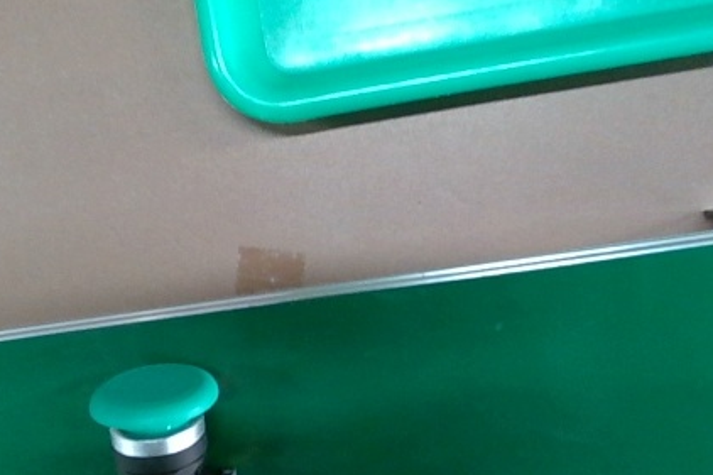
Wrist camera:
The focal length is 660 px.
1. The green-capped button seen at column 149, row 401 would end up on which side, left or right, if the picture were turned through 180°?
Right.
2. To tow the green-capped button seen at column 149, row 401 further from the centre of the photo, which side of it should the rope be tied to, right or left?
Left.
